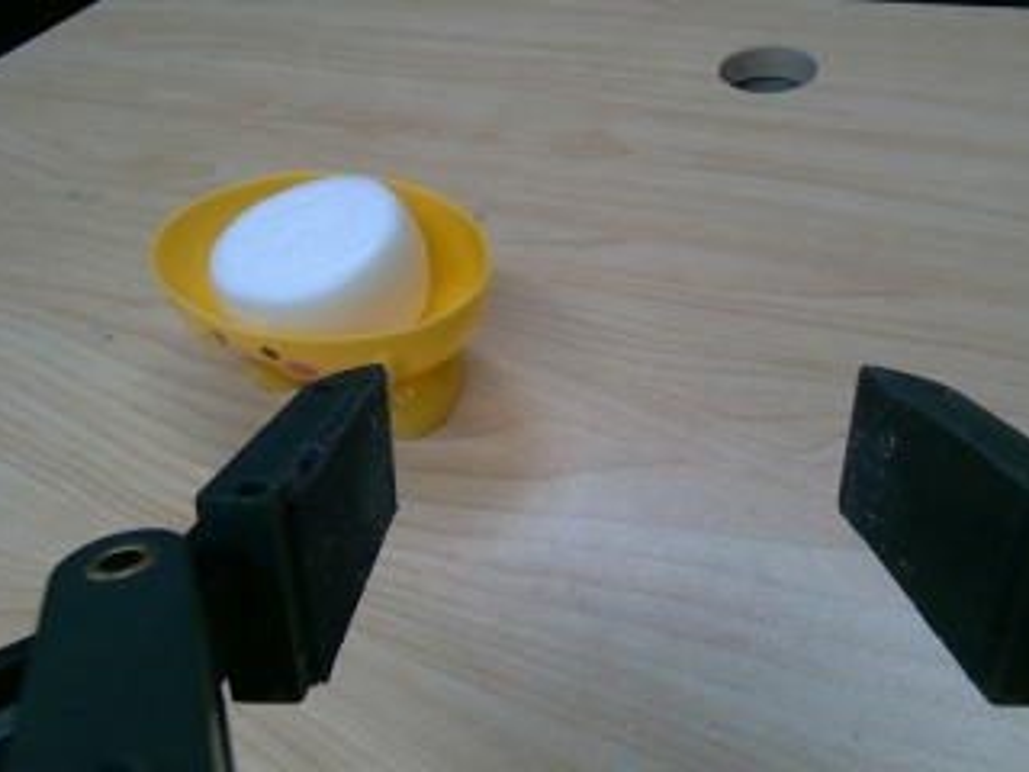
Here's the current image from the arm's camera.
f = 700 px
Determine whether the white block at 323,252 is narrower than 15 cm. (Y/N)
Y
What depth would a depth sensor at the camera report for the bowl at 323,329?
20.3 cm
